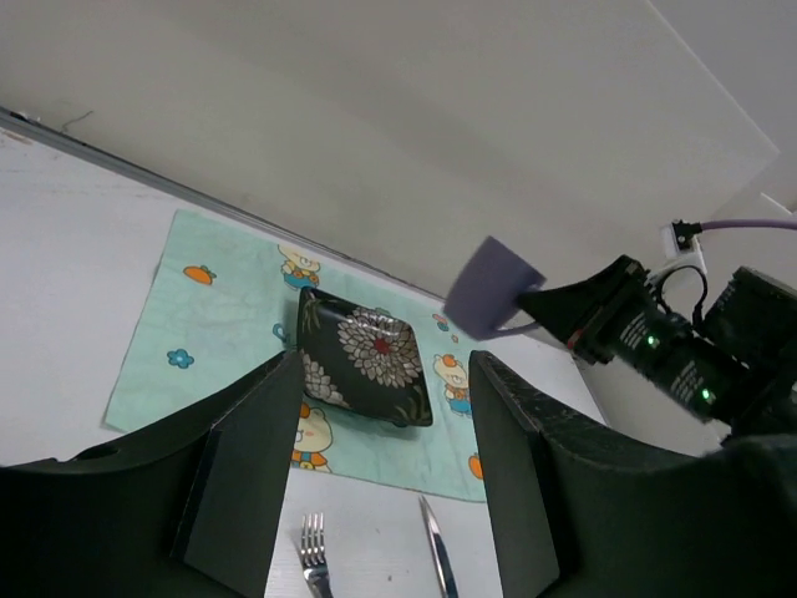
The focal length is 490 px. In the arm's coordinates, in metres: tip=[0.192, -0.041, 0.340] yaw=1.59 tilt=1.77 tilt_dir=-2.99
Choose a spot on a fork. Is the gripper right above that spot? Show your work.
Fork: pixel (314, 551)
Going straight down, the gripper lands: below the image
Gap right in the image ≈ 0.125 m
Gap up in the image ≈ 0.111 m
Image right, in the arm's axes = (cos(yaw), sin(yaw)) = (cos(1.59), sin(1.59)) = (-0.019, 1.000)
Image up, in the arm's axes = (-sin(yaw), cos(yaw)) = (-1.000, -0.019)
Move = gap right · image right + gap up · image up = 0.125 · (-0.019, 1.000) + 0.111 · (-1.000, -0.019) = (-0.113, 0.123) m
Target = tip + move = (0.192, -0.041) + (-0.113, 0.123) = (0.079, 0.082) m
Distance to move = √((-0.113)² + 0.123²) = 0.167 m
Lined up (within 0.02 m)? 0.167 ≥ 0.02, so no
